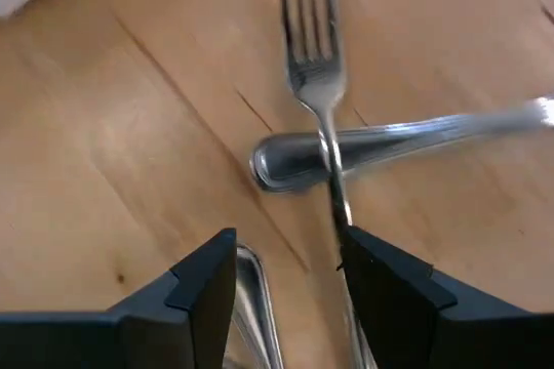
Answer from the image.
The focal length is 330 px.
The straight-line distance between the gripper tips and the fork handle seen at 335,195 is 3 cm.
